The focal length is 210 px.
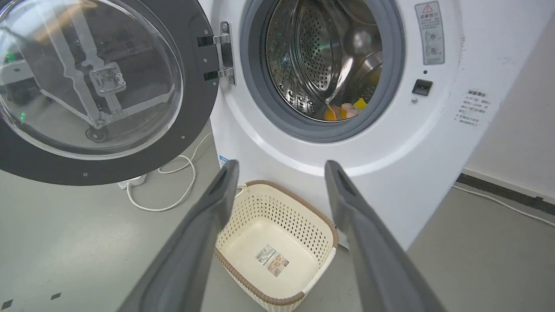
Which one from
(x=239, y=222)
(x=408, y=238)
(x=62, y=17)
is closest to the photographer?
(x=62, y=17)

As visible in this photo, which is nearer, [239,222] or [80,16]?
[80,16]

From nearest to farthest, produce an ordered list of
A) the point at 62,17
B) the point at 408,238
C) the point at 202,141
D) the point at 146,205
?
the point at 62,17 → the point at 408,238 → the point at 146,205 → the point at 202,141

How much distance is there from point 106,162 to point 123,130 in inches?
4.41

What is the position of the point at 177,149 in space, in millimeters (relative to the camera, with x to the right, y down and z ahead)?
(-247, -11, 526)

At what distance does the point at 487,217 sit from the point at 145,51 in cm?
108.0

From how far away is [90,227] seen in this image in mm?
675

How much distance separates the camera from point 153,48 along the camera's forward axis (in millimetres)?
353

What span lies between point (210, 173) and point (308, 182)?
0.49m

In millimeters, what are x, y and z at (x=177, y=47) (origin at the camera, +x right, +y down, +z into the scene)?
(-200, -216, 422)

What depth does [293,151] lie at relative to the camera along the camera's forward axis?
0.54 metres

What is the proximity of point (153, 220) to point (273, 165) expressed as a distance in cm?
46.0

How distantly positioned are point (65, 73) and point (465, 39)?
22.06 inches

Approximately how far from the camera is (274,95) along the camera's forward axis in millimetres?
566

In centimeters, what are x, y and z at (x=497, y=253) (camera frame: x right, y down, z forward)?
(65.7, 29.6, 58.8)

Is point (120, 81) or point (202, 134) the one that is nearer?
point (120, 81)

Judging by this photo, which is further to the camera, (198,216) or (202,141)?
(202,141)

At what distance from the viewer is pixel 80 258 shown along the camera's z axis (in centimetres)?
59.0

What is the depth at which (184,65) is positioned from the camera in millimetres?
446

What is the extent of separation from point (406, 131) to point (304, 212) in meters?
0.32

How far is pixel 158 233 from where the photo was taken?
65.9 cm

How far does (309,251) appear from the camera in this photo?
593 mm

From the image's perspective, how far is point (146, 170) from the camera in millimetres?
502
